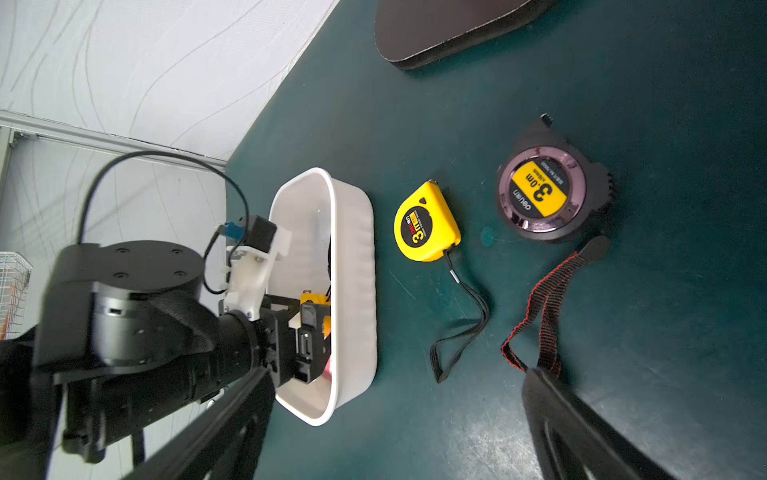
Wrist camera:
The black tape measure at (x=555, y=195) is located 5 inches from the end effector's fingertips.
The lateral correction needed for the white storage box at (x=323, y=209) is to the left.
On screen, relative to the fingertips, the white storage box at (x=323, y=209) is higher.
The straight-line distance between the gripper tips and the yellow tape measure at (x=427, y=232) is 6 inches.
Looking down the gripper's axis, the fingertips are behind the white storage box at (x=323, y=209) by 12 inches.
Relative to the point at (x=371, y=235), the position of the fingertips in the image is lower.
